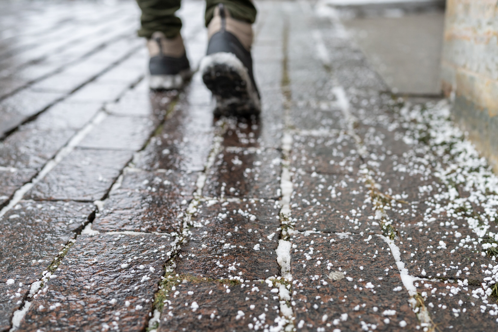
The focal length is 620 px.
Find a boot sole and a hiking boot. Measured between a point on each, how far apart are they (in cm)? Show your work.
Boot sole: at (229, 85), depth ≈ 115.1 cm
Hiking boot: at (231, 66), depth ≈ 110.1 cm
Gap in the image plane ≈ 2.8 cm
Depth gap = 115.1 − 110.1 = 5.0 cm
Total distance = √(gap in the image plane² + depth gap²) = √(2.8² + 5.0²) = 5.7 cm
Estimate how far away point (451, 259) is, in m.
0.808
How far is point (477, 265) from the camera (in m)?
0.798
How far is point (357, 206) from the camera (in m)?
0.916
